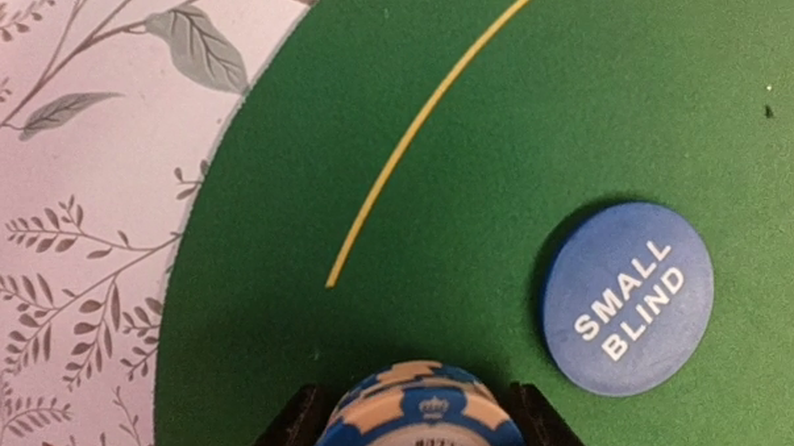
Give the straight-line distance between the blue disc at pixel column 627, row 303 and the tool tip. Tell me briefly.

5.4 cm, roughly.

